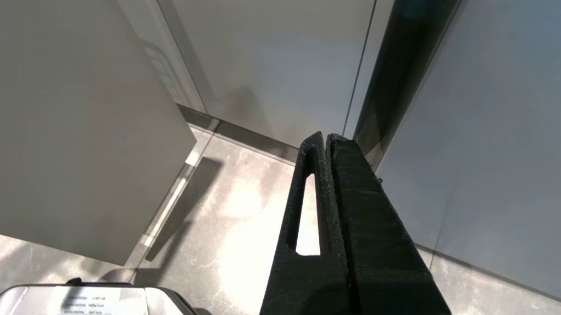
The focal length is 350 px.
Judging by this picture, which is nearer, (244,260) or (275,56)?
(275,56)

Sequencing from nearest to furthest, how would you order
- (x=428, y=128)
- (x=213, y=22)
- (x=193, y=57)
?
(x=428, y=128) → (x=213, y=22) → (x=193, y=57)

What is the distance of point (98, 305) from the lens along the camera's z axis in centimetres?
54.1

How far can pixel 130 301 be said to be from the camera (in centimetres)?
53.9

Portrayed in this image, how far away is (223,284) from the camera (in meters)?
0.792

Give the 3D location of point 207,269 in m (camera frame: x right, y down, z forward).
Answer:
(-0.163, 0.252, 0.805)

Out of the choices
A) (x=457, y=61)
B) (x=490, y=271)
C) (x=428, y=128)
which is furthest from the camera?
(x=490, y=271)

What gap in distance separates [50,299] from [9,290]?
0.277ft

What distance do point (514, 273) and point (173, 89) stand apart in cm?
83.0

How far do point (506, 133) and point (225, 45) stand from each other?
1.356 feet

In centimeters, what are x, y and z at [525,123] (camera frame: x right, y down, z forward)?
(23.2, -3.2, 31.9)

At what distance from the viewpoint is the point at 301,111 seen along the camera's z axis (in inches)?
25.20

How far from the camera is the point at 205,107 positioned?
31.47 inches

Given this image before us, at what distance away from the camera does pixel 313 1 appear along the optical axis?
0.411 metres

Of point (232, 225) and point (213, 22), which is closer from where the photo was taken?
point (213, 22)

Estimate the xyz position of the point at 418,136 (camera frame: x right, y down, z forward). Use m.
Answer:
(0.165, -0.024, 0.412)

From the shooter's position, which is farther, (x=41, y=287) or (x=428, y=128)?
(x=41, y=287)

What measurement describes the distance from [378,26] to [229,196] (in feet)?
1.874

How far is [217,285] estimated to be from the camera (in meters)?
0.792

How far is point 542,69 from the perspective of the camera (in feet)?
0.859

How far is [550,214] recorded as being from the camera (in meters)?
0.444

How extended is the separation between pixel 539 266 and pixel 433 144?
16.72 inches

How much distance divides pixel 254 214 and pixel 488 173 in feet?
1.778
